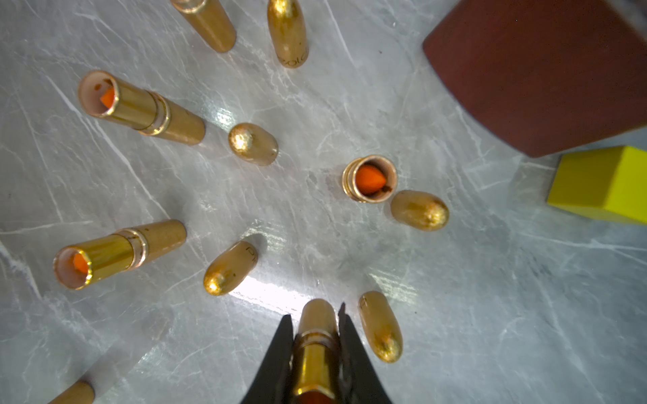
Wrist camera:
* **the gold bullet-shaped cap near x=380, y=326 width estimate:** 0.7in
